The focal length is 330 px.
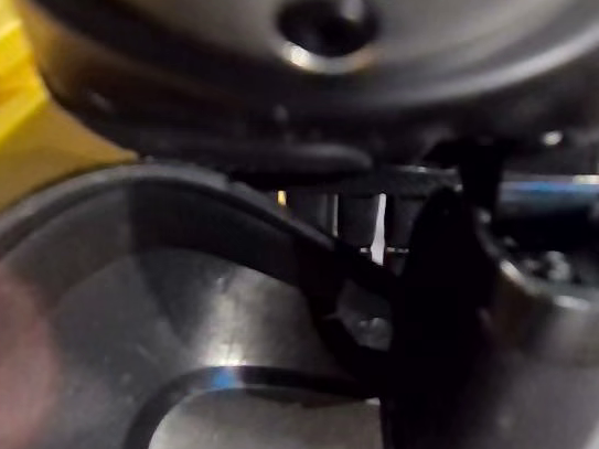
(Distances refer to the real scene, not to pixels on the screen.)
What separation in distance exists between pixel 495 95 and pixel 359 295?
0.064 meters

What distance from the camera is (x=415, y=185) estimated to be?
0.070 meters

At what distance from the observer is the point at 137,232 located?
0.095 metres

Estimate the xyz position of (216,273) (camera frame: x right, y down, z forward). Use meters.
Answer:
(-0.025, 0.015, 0.101)

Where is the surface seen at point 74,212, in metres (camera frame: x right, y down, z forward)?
(-0.055, -0.003, 0.088)

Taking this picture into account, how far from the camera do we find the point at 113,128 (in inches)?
2.33

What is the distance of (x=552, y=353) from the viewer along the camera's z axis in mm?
35

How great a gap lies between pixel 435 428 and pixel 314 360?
0.053 metres

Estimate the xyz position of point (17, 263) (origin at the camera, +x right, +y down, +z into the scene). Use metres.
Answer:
(-0.070, 0.010, 0.088)

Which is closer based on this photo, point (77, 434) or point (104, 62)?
point (104, 62)

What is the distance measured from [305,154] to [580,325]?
4.4 cm

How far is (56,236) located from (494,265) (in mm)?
98

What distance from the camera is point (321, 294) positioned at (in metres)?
0.098

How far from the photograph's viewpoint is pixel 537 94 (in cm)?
4.4

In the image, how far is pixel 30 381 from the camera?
9.2 cm

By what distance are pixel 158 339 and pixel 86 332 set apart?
19 millimetres

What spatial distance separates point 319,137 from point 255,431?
0.095 m

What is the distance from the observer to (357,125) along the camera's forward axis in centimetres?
4.9

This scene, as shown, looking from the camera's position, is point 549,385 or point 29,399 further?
point 29,399

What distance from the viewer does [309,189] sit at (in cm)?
8.3

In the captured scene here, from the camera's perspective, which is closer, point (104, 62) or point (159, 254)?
point (104, 62)
